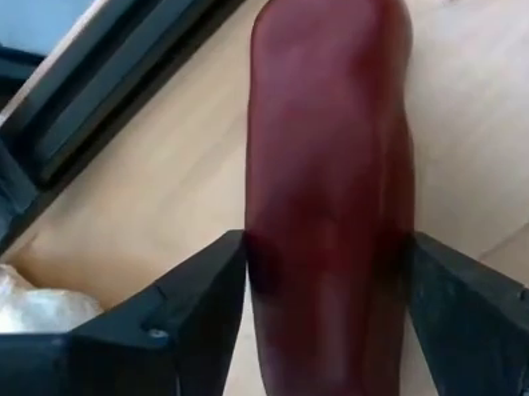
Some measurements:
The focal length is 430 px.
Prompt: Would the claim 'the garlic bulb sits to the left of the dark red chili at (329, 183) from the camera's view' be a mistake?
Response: No.

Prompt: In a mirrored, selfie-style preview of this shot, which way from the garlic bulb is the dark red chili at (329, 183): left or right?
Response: Left.

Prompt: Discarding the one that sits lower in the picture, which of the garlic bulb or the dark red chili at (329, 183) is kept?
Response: The dark red chili.

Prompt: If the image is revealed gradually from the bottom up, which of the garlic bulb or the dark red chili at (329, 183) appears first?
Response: The garlic bulb.

